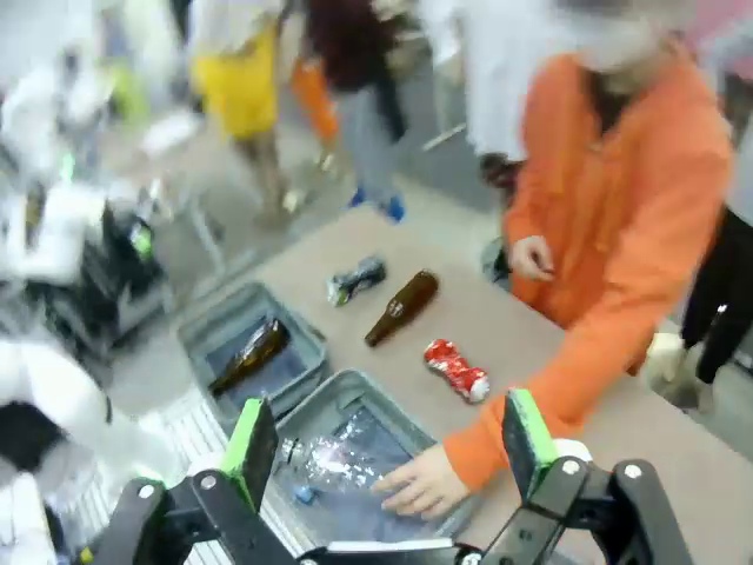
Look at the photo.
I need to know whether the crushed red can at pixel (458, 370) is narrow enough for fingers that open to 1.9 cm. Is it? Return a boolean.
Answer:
false
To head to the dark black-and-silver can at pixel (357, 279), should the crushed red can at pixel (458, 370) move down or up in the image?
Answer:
up
